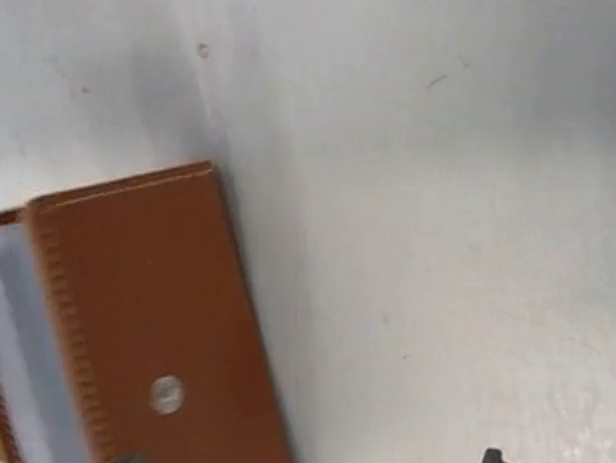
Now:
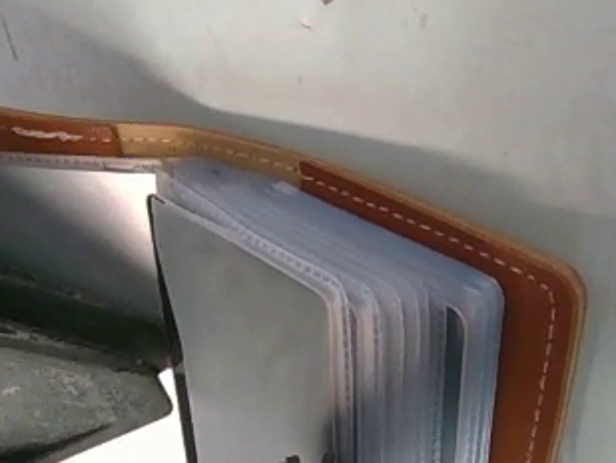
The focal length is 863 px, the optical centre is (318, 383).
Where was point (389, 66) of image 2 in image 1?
[240, 83]
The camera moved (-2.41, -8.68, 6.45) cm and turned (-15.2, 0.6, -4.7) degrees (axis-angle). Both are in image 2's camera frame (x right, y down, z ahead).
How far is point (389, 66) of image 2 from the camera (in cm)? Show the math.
Same point in image 1: (240, 83)
Lens distortion: small
Corrected for the turn = (240, 83) rotated by (15.2, -0.6, 4.7) degrees = (258, -214)
Disparity in y = -214 - 66 = -280 px
Pixels from centre = -214 - 383 = -597 px
Depth = (focal length * move down - pixels from centre * move ahead) / disparity = (863 * (-8.68) - (-597) * 6.45) / (-280) = (-7490.84 - (-3850.65)) / (-280) = -3640.19 / (-280) = 13.0 cm
